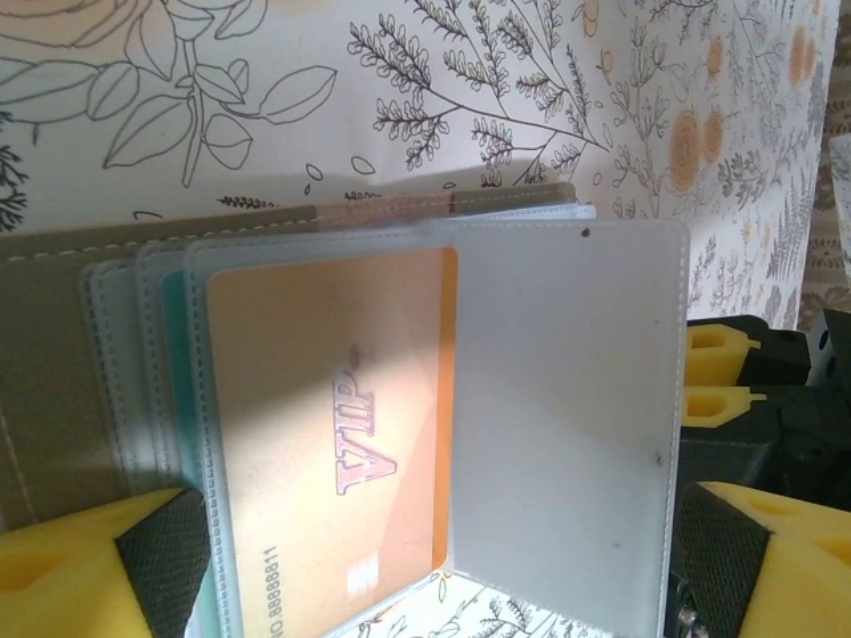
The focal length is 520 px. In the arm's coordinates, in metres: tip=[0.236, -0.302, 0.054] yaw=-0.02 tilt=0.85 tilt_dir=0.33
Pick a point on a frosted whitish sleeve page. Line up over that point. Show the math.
Frosted whitish sleeve page: at (565, 412)
Going straight down, the gripper lands at: (351, 464)
Offset right in the image ≈ 0.035 m
Offset up in the image ≈ 0.009 m
Image right, in the arm's axes = (cos(yaw), sin(yaw)) = (cos(-0.02), sin(-0.02)) = (1.000, -0.020)
Image up, in the arm's axes = (-sin(yaw), cos(yaw)) = (0.020, 1.000)
Move = offset right × image right + offset up × image up = 0.035 × (1.000, -0.020) + 0.009 × (0.020, 1.000) = (0.035, 0.008) m
Goal = tip + move = (0.236, -0.302) + (0.035, 0.008) = (0.271, -0.294) m
Length of the move = √(0.035² + 0.008²) = 0.036 m
Already lined up (within 0.02 m)? 0.036 ≥ 0.02, so no
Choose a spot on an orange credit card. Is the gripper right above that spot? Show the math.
Orange credit card: at (334, 427)
Going straight down, the gripper lands at: (351, 464)
Offset right in the image ≈ -0.004 m
Offset up in the image ≈ 0.010 m
Image right, in the arm's axes = (cos(yaw), sin(yaw)) = (cos(-0.02), sin(-0.02)) = (1.000, -0.020)
Image up, in the arm's axes = (-sin(yaw), cos(yaw)) = (0.020, 1.000)
Move = offset right × image right + offset up × image up = -0.004 × (1.000, -0.020) + 0.010 × (0.020, 1.000) = (-0.004, 0.010) m
Goal = tip + move = (0.236, -0.302) + (-0.004, 0.010) = (0.232, -0.292) m
Length of the move = √((-0.004)² + 0.010²) = 0.011 m
Lined up (within 0.02 m)? 0.011 < 0.02, so yes
